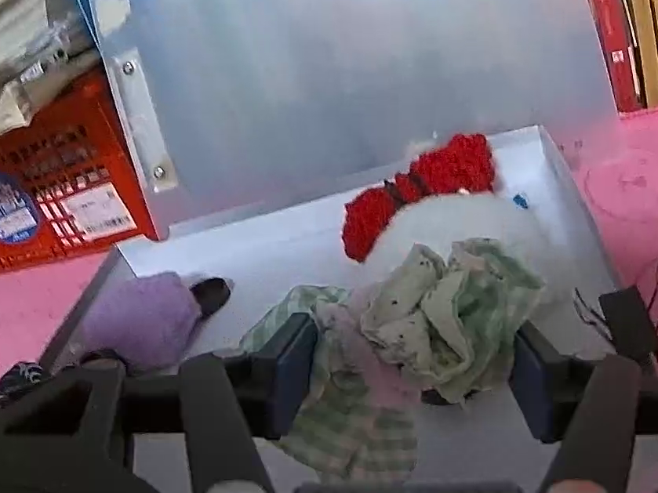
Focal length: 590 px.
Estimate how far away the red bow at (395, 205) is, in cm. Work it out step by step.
Actual span ≈ 8.8 cm
Endpoints: (342, 234), (491, 153)
Span in the image = √((491 - 342)² + (234 - 153)²) = 170 px
Distance from the camera = focal length × actual span / span in the image = 590 × 8.8 / 170 = 30.5 cm
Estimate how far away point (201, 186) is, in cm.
37.0
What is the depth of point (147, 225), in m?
0.43
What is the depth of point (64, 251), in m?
0.47
